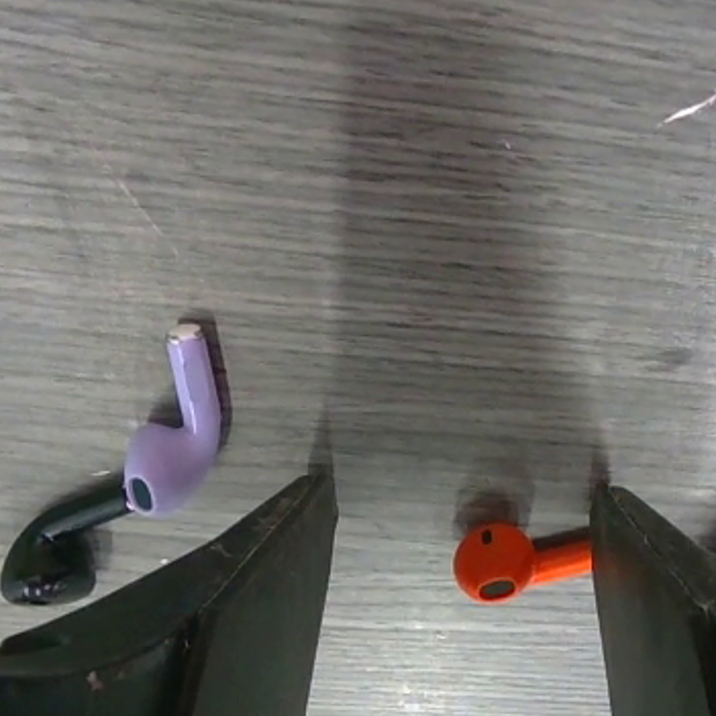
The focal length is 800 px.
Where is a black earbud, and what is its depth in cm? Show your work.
Location: (49, 570)
Opposite edges: (34, 604), (91, 486)
Apparent size = √((91 - 34)² + (604 - 486)²) = 131 px
Physical size ≈ 2.3 cm
Depth = focal length · physical size / apparent size = 800 · 2.3 / 131 = 14.0 cm
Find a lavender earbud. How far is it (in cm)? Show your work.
Location: (168, 462)
Opposite edges: (148, 515), (208, 352)
Apparent size = √((208 - 148)² + (515 - 352)²) = 174 px
Physical size ≈ 2.9 cm
Depth = focal length · physical size / apparent size = 800 · 2.9 / 174 = 13.3 cm
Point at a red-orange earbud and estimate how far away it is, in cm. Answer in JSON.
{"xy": [498, 559], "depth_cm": 14.8}
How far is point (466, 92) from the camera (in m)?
0.118
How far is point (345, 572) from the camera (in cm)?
15.9
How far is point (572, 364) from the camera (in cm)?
13.9
